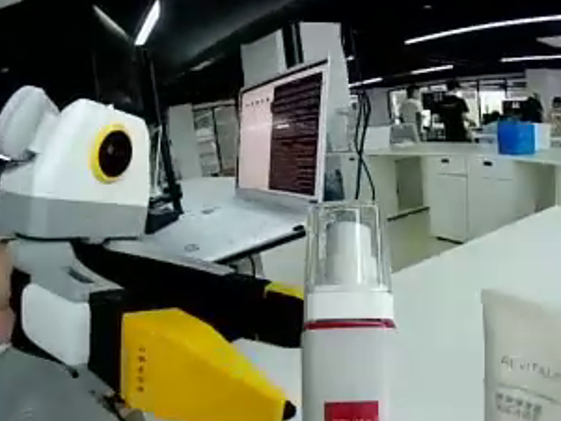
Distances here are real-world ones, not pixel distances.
### How much distance lies between the point at column 375, row 339 and the point at column 105, row 90, point to point? Reply in plain English.
The distance is about 59.0 in.

### How much distance lies between the point at column 427, row 246 and the point at column 269, row 92, point to point? Reply in plain English.
The distance is about 101.0 in.

### How much distance lies between the point at column 192, row 64 and the point at column 276, row 131, point to point? Reply in plain English.
The distance is about 9.7 in.

### Need to know the nearer one: the point at column 375, row 339 or the point at column 99, row 110. Reply in plain English.
The point at column 375, row 339 is closer.

